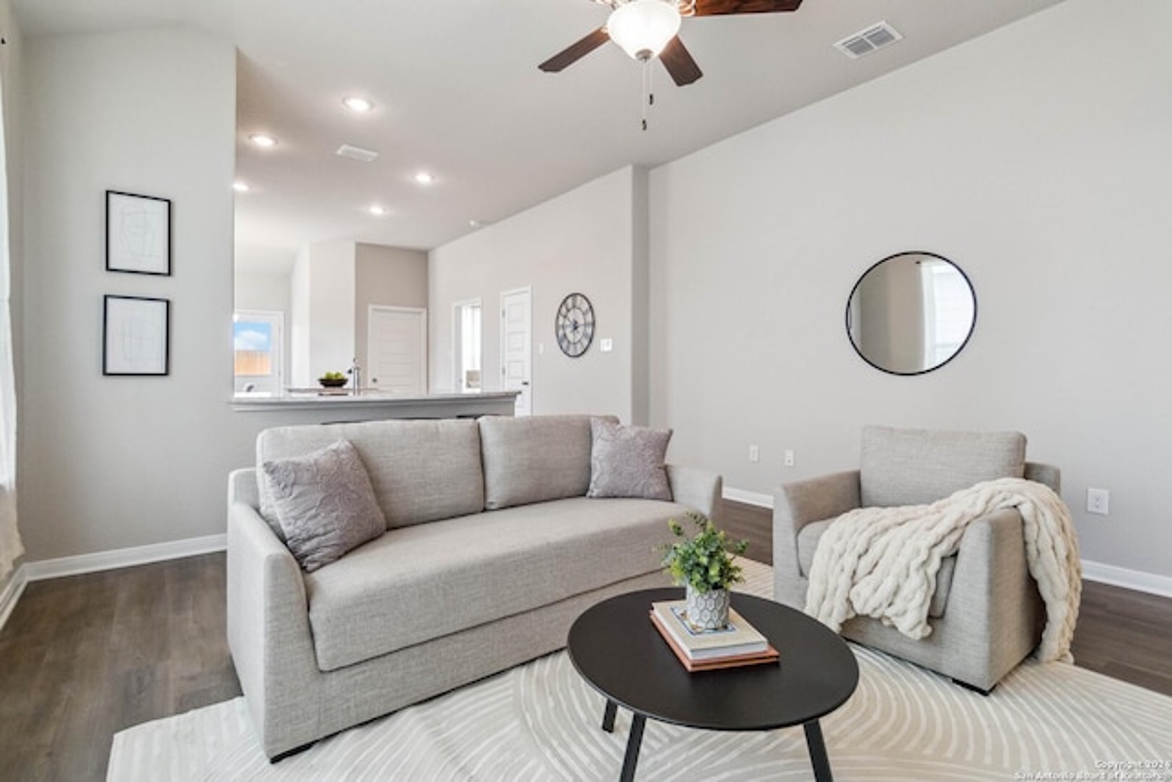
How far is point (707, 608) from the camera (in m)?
1.424
